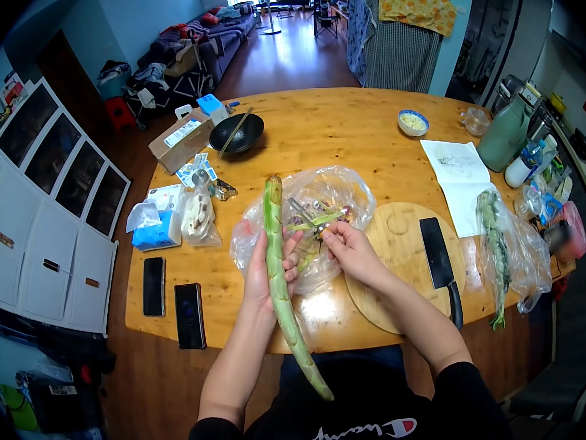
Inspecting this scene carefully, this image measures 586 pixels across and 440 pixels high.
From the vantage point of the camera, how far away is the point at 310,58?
7.959 ft

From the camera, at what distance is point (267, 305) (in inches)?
13.33

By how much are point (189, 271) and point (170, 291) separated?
8.2cm

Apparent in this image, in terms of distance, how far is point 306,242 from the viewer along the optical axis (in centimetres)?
52.9

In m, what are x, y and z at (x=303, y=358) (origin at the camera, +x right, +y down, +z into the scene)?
(0.014, 0.187, 0.266)

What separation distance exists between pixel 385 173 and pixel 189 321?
658 millimetres

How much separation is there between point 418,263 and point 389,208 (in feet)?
0.519

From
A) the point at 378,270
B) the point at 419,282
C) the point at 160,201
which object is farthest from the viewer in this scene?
the point at 160,201

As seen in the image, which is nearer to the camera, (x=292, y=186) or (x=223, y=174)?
(x=292, y=186)

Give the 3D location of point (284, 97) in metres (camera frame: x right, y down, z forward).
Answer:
(-0.035, -0.490, 0.809)

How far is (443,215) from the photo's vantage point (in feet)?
1.745

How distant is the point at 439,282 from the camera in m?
0.435

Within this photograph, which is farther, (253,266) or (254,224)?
(254,224)

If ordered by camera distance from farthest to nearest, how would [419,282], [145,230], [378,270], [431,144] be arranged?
[431,144], [145,230], [419,282], [378,270]

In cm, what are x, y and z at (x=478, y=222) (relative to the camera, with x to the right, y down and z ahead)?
(54.7, 0.2, 49.7)

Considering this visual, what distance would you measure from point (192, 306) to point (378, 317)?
0.429 meters

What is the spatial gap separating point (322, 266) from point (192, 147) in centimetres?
57.7

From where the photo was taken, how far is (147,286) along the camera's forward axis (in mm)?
514

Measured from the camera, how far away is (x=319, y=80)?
88.90 inches

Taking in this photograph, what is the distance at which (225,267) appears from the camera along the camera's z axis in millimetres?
533

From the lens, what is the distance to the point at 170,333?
1.508 feet

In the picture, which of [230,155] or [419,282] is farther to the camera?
[230,155]

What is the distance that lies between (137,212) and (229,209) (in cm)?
25.7
